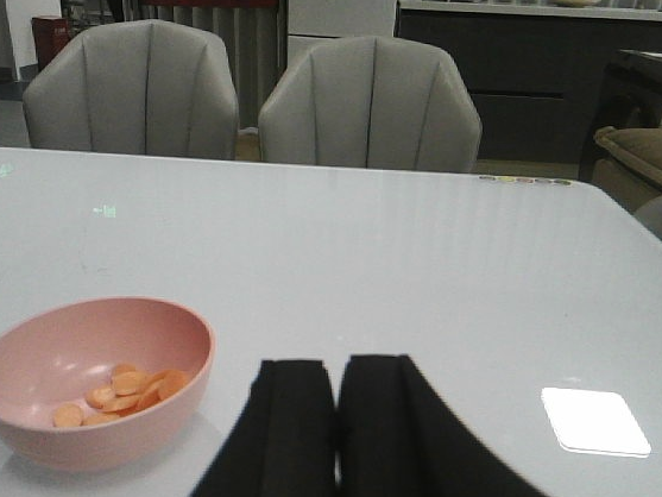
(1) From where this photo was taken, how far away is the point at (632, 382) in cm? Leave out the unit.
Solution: 44.6
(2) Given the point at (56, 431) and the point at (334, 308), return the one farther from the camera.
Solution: point at (334, 308)
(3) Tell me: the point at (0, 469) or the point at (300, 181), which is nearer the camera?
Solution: point at (0, 469)
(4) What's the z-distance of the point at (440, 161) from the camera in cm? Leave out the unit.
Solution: 124.6
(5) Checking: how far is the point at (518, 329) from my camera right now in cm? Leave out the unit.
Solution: 50.5
